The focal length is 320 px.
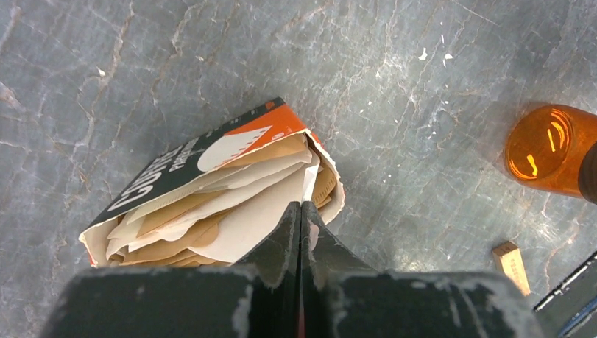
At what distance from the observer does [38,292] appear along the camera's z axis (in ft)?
1.024

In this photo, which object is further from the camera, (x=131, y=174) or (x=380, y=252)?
(x=380, y=252)

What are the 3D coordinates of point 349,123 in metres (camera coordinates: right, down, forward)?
(0.048, -0.043, 0.300)

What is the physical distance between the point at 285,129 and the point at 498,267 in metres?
0.345

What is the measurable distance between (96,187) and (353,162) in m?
0.238

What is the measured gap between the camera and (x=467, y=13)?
282 mm

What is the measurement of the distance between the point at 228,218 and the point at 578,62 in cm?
37.2

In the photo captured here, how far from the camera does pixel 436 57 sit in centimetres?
29.1

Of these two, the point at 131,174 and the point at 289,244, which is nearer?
the point at 289,244

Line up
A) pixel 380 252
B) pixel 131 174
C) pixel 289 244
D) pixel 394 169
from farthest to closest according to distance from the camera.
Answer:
pixel 380 252, pixel 394 169, pixel 131 174, pixel 289 244

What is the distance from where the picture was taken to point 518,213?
359 millimetres

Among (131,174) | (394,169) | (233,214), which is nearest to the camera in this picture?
(233,214)

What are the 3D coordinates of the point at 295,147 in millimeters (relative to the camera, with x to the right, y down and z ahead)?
(-1, -12, 174)

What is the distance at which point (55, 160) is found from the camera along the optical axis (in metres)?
0.276

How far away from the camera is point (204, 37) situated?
26.1cm

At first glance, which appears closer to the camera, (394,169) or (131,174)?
(131,174)

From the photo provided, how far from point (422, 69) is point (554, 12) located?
0.138m

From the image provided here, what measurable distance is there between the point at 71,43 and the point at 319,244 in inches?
10.67

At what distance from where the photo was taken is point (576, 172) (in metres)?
0.263

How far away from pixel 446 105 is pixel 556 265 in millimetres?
270

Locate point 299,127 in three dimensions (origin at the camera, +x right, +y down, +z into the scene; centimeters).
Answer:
(0.1, -2.2, 16.9)

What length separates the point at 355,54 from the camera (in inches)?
11.06

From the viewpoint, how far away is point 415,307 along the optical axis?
31mm
